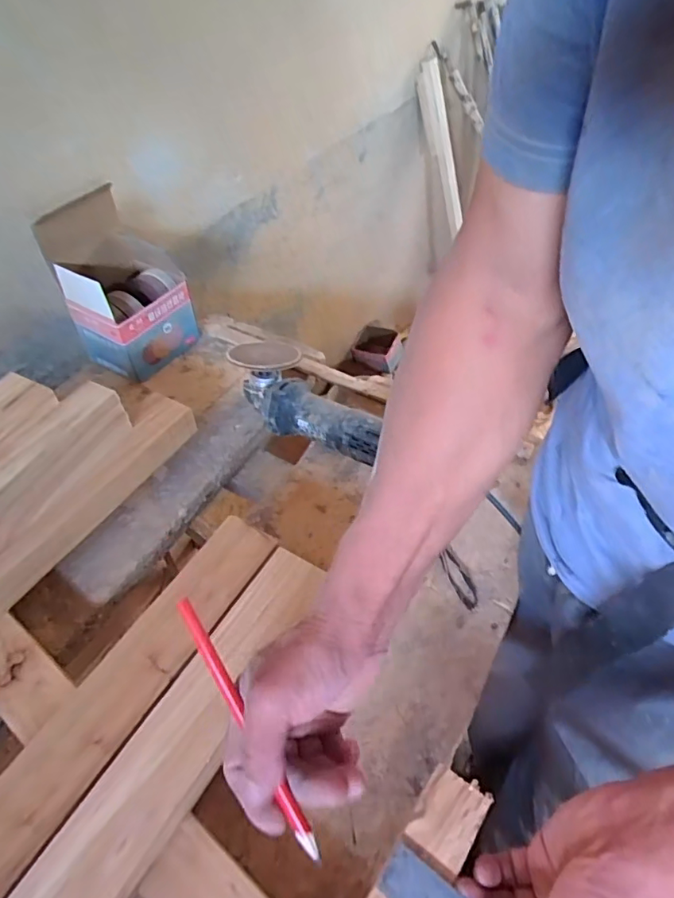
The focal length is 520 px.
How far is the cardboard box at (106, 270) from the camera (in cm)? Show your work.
Edge pixels: (77, 198), (162, 368)
Real size across the view ≈ 25.7 cm
Size in the image = √((162 − 77)² + (368 − 198)²) = 190 px
Distance = focal length × real size / size in the image = 520 × 25.7 / 190 = 70.3 cm
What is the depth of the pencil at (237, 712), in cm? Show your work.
Edge pixels: (180, 600), (318, 862)
Real size across the view ≈ 18.1 cm
Size in the image = √((318 − 180)² + (862 − 600)²) = 296 px
Distance = focal length × real size / size in the image = 520 × 18.1 / 296 = 31.8 cm
